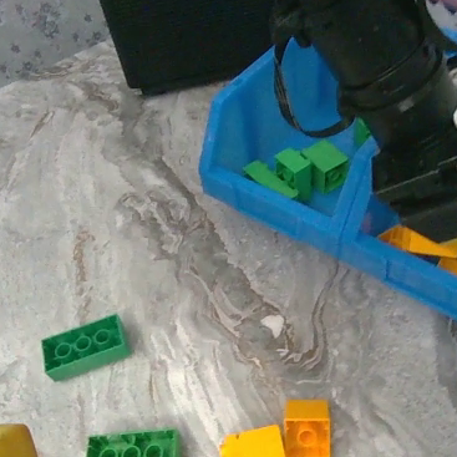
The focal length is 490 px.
**Question:** An arm moving in from the image's left side grabs the first object it reaches horizontally. Which is it, the green brick near <146, 456> or the orange-yellow brick near <306, 425>?
**Answer:** the green brick

**Question:** Is it accurate to tell a viewer of this photo that the green brick near <146, 456> sits on the left side of the orange-yellow brick near <306, 425>?
**Answer:** yes

